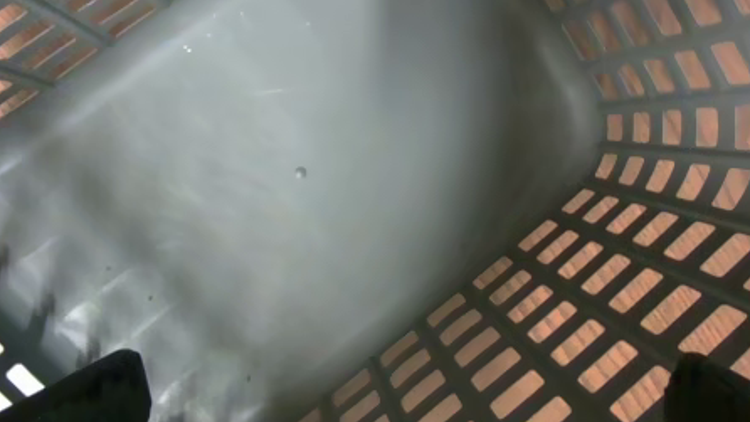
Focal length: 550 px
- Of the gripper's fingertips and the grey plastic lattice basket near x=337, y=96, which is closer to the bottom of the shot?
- The gripper's fingertips are nearer the bottom of the shot than the grey plastic lattice basket near x=337, y=96.
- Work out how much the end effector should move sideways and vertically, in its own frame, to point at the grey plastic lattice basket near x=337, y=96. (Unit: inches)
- Shift 1.5 in to the left and 0.9 in down.
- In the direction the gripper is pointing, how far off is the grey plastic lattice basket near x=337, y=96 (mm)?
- Estimated 247 mm.
